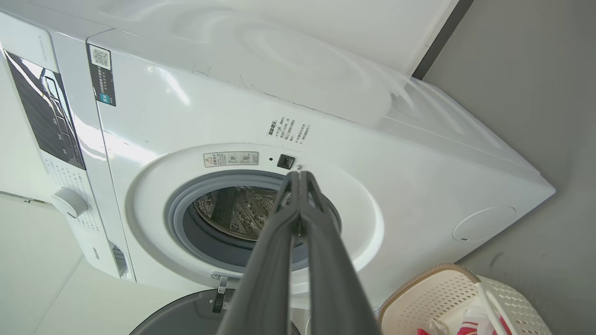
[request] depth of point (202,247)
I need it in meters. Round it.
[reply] 0.52 meters
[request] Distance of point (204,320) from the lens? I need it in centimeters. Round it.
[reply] 51 centimeters
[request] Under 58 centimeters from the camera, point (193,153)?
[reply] Yes
